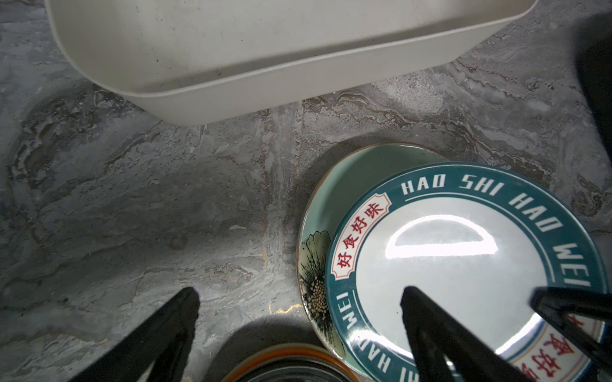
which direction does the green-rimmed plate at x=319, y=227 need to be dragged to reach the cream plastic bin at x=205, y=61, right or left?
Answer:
Left
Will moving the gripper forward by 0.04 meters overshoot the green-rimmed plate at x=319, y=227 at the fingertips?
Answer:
No
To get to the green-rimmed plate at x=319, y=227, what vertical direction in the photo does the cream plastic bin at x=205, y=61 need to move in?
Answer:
Down
